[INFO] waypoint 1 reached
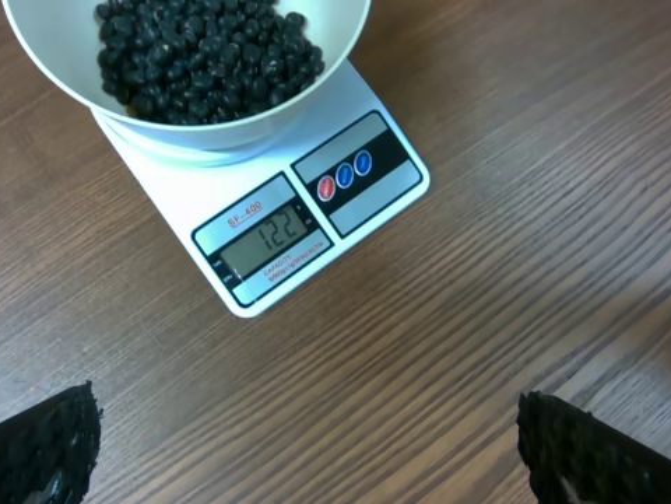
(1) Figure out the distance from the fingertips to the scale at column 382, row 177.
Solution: 0.210 m
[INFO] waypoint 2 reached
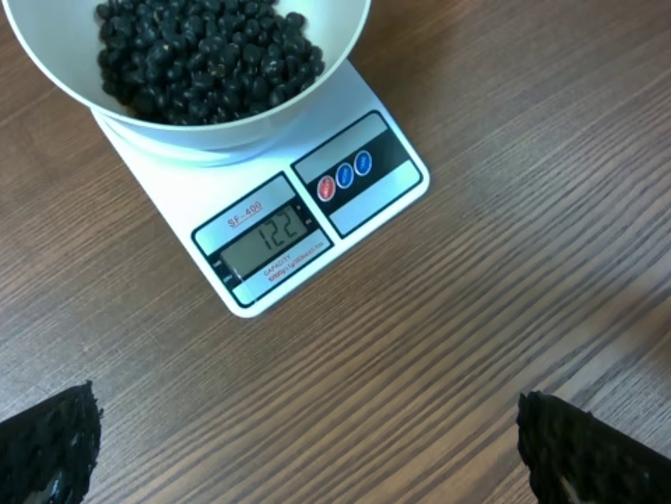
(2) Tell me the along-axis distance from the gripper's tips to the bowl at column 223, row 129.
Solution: 0.128 m
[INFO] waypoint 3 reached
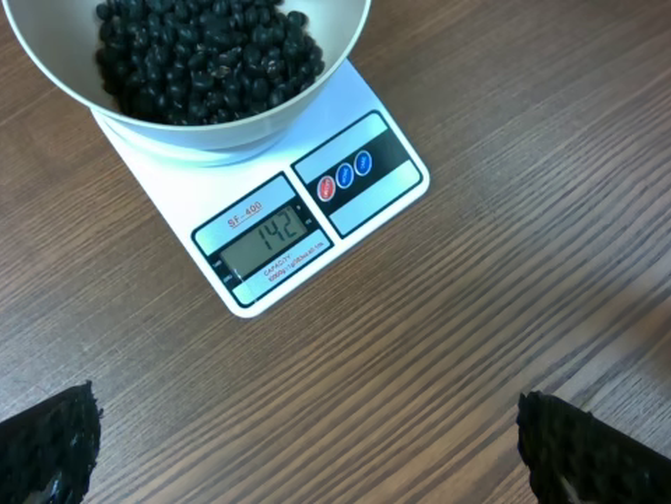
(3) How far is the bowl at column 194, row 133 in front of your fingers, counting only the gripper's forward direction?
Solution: 0.126 m
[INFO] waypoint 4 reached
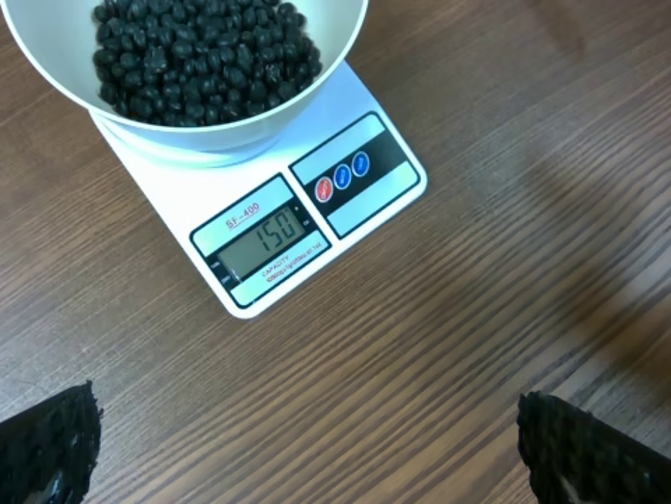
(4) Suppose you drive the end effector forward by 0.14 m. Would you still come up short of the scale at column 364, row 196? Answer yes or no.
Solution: yes
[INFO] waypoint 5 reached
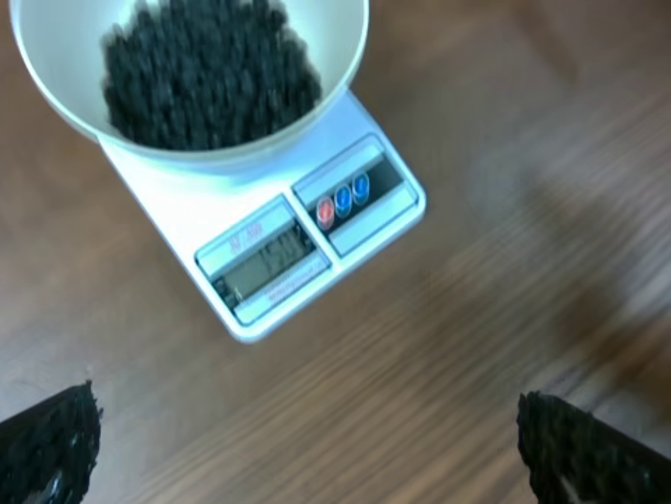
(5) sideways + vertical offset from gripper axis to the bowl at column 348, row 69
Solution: right by 0.014 m, up by 0.056 m
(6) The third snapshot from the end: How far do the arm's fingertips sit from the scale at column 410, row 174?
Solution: 0.217 m
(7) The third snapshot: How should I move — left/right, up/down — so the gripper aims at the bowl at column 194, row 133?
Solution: left by 0.053 m, up by 0.033 m
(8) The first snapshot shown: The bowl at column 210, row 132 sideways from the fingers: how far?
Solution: left by 0.047 m
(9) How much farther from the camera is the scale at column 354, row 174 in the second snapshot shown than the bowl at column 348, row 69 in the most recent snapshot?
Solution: 0.074 m
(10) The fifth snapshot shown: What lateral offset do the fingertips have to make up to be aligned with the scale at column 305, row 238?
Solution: left by 0.009 m
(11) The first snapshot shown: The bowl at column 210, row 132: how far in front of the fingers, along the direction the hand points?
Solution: 0.129 m
